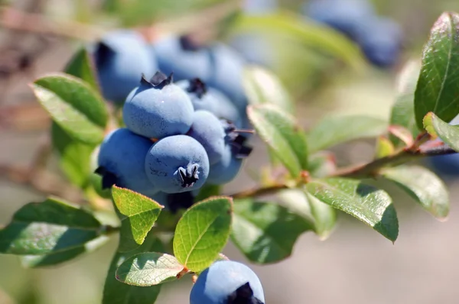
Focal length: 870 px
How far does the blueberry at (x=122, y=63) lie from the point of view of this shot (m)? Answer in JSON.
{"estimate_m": 0.158}
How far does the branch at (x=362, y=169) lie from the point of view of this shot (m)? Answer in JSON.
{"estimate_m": 0.135}
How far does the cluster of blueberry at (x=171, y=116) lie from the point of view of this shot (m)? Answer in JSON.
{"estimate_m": 0.119}
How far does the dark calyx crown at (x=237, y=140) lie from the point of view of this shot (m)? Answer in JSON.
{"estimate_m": 0.127}
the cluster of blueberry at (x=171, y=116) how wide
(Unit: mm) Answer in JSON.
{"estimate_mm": 25}
